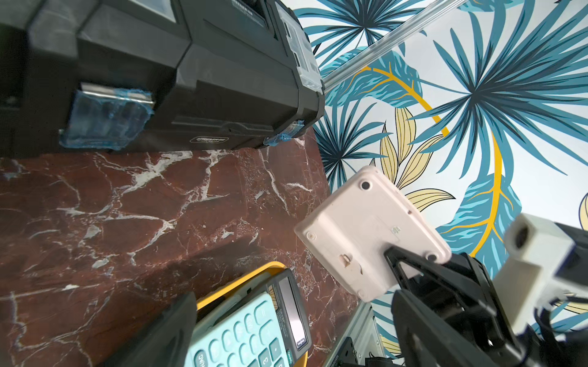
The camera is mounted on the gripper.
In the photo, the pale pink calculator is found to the right of the gripper.
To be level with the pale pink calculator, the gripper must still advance 111 millimeters.
